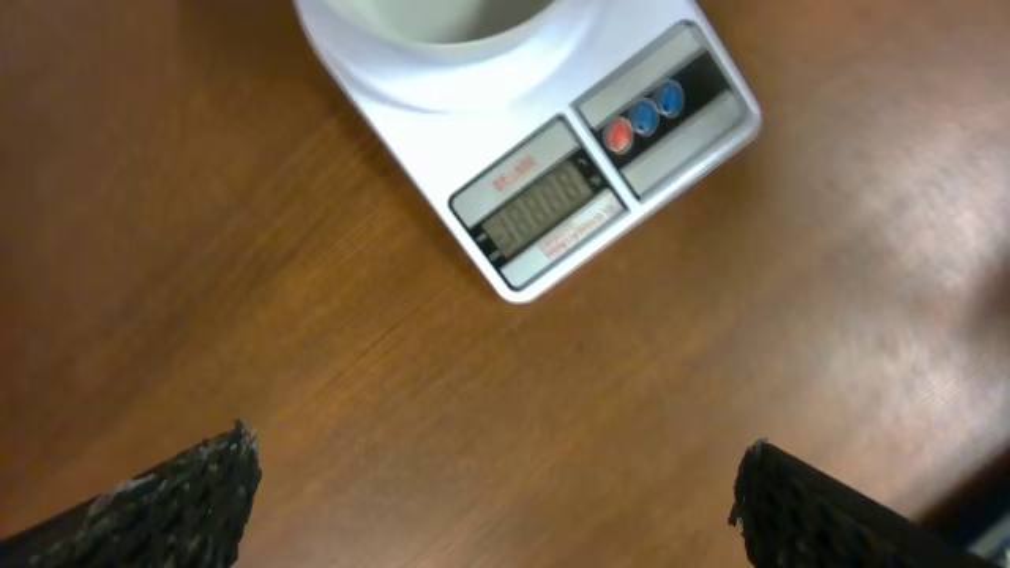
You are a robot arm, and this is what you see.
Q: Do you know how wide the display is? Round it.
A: 2 centimeters
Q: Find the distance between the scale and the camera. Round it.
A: 24 centimeters
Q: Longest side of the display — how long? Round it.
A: 5 centimeters
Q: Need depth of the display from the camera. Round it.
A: 24 centimeters
